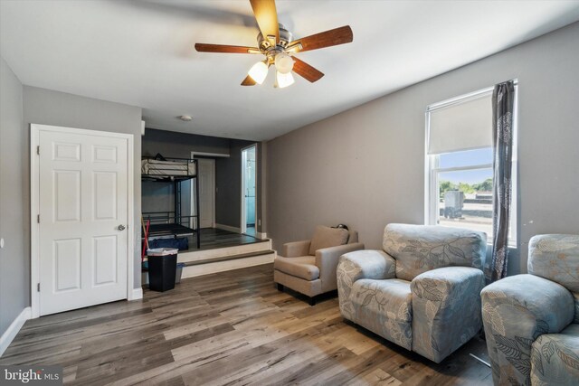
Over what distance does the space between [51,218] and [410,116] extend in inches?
160

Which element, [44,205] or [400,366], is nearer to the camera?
[400,366]

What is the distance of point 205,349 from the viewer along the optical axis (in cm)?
213

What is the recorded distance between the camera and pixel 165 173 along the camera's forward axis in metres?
4.46

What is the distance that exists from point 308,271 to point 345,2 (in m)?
2.48

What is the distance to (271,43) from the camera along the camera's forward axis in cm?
165

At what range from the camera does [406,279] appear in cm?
249

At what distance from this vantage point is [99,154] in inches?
118

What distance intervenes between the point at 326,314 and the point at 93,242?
2.77 meters

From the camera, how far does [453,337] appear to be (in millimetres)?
1873

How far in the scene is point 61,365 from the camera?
1.94 meters

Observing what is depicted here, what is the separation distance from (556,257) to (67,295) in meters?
4.41

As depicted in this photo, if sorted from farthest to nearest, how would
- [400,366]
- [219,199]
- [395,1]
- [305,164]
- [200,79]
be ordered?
1. [219,199]
2. [305,164]
3. [200,79]
4. [400,366]
5. [395,1]

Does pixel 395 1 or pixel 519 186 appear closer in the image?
pixel 395 1

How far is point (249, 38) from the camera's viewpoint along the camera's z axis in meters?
1.90

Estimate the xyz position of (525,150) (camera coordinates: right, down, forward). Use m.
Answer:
(1.88, -0.34, 2.04)

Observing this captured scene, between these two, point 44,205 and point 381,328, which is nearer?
point 381,328

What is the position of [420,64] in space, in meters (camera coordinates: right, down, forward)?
(1.19, -1.16, 2.33)

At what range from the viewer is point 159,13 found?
1.63 m

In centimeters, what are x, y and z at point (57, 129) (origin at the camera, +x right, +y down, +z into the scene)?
(-250, -68, 276)

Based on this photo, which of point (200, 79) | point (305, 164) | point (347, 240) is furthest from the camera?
point (305, 164)

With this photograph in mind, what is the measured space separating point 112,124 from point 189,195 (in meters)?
3.86

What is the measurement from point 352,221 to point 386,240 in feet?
2.76
